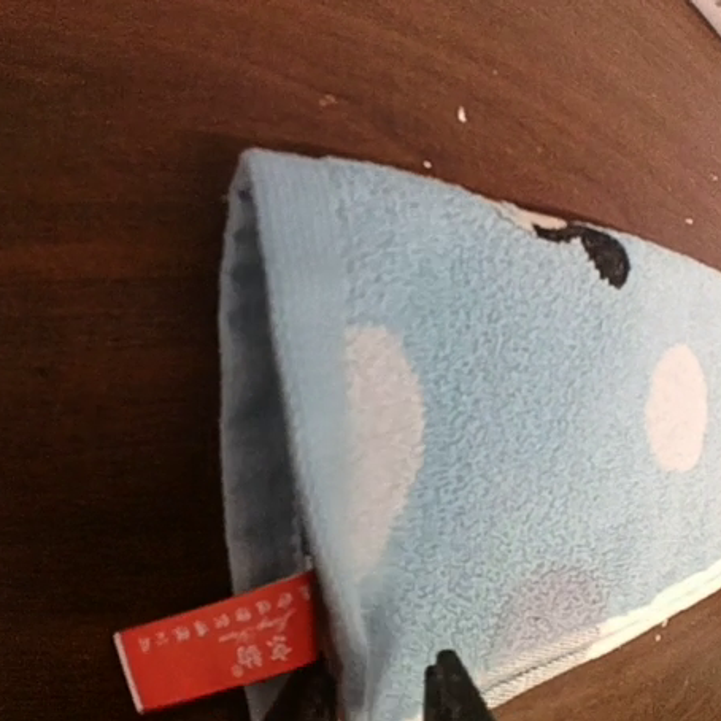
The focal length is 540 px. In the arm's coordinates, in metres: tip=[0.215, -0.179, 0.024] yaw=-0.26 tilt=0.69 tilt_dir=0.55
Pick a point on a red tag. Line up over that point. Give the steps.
Red tag: at (245, 639)
Where the gripper would land: (364, 661)
Gap right in the picture: about -0.026 m
Gap up in the picture: about 0.013 m
Picture right, in the arm's axes = (cos(yaw), sin(yaw)) = (cos(-0.26), sin(-0.26)) = (0.966, -0.257)
Picture up, in the arm's axes = (-sin(yaw), cos(yaw)) = (0.257, 0.966)
Move = gap right * picture right + gap up * picture up = -0.026 * (0.966, -0.257) + 0.013 * (0.257, 0.966) = (-0.022, 0.019) m
Goal = tip + move = (0.215, -0.179) + (-0.022, 0.019) = (0.193, -0.160) m
Length of the move = sqrt((-0.022)^2 + 0.019^2) = 0.029 m
Already lined up (within 0.02 m)? 0.029 >= 0.02, so no
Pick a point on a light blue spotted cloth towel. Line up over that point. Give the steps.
Light blue spotted cloth towel: at (528, 429)
Where the gripper would land: (364, 661)
Gap right in the picture: about 0.042 m
Gap up in the picture: about 0.046 m
Picture right, in the arm's axes = (cos(yaw), sin(yaw)) = (cos(-0.26), sin(-0.26)) = (0.966, -0.257)
Picture up, in the arm's axes = (-sin(yaw), cos(yaw)) = (0.257, 0.966)
Move = gap right * picture right + gap up * picture up = 0.042 * (0.966, -0.257) + 0.046 * (0.257, 0.966) = (0.052, 0.034) m
Goal = tip + move = (0.215, -0.179) + (0.052, 0.034) = (0.267, -0.145) m
Length of the move = sqrt(0.052^2 + 0.034^2) = 0.062 m
Already lined up (within 0.02 m)? 0.062 >= 0.02, so no
